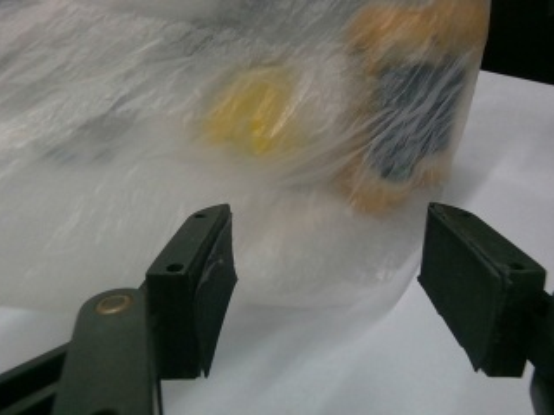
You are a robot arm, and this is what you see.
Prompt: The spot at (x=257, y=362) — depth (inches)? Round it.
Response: 8 inches

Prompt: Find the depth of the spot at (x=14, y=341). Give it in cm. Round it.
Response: 20 centimeters

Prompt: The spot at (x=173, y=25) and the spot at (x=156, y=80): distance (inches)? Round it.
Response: 1 inch

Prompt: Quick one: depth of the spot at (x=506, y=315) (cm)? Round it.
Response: 7 centimeters

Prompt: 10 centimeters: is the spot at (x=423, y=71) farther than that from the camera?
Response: yep

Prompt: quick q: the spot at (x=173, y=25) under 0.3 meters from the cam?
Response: yep

